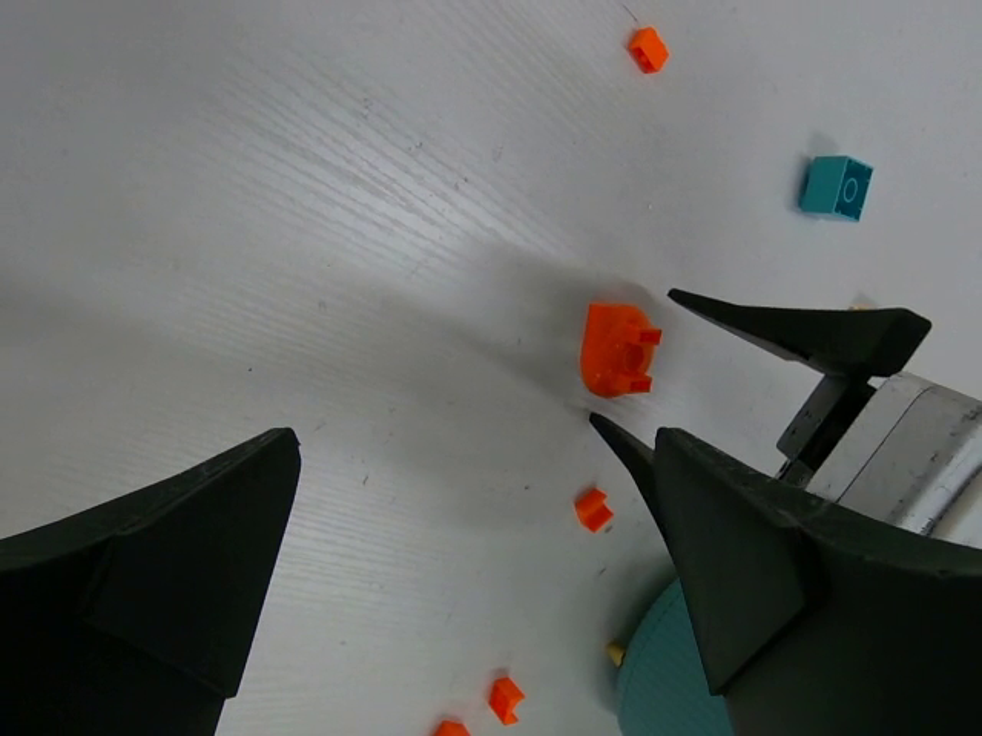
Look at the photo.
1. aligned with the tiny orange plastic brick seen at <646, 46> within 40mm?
no
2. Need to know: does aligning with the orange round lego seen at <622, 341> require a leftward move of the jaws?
no
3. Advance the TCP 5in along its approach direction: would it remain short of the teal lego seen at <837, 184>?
yes
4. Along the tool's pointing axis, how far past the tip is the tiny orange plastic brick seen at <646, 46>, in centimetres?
Looks like 18.8cm.
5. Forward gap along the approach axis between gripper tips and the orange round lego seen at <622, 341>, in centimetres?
Something like 10.8cm.
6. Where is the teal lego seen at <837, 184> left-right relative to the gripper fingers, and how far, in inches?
It comes to 7.7in right.
